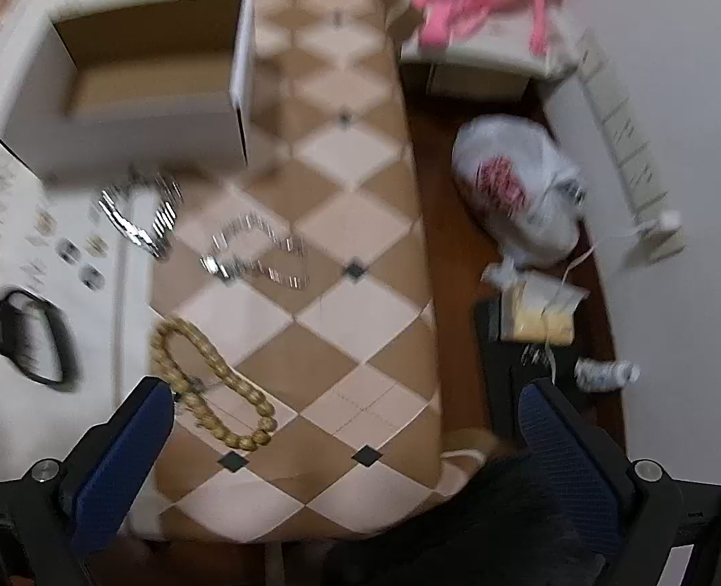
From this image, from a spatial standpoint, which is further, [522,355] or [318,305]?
[522,355]

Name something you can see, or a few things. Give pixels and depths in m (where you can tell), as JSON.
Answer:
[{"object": "white plastic bag", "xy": [517, 194], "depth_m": 0.616}, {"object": "black watch", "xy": [32, 336], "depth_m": 0.226}, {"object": "open empty cardboard box", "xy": [145, 94], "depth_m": 0.276}, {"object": "silver chain", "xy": [143, 211]}, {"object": "gold bead bracelet", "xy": [207, 387]}, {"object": "power strip", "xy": [627, 141], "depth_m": 0.580}]

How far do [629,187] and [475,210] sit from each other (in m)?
0.295

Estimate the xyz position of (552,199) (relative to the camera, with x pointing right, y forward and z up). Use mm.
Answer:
(329, 644, 153)

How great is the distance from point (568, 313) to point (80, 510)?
2.466 ft

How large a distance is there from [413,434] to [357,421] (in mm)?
38

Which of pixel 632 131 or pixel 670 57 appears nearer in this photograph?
pixel 670 57

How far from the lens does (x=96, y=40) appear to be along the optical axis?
0.804ft

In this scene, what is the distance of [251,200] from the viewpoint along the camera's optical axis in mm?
273

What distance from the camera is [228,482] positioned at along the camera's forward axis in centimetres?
23.2

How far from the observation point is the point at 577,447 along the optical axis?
0.079 meters

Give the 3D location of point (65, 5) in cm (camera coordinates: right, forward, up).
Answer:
(-32.5, 28.6, 31.1)

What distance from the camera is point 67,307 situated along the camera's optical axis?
236 mm

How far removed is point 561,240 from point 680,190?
250 mm

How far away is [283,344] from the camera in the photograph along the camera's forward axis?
257 millimetres

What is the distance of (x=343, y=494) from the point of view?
24.2 cm

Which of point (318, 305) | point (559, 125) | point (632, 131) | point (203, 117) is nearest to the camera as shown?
point (203, 117)

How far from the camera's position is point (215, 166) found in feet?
0.900
